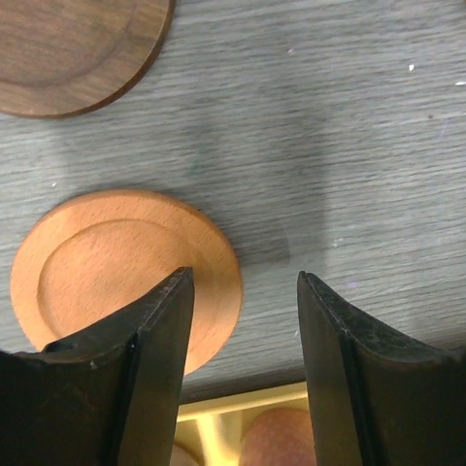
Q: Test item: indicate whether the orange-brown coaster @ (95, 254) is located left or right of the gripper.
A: left
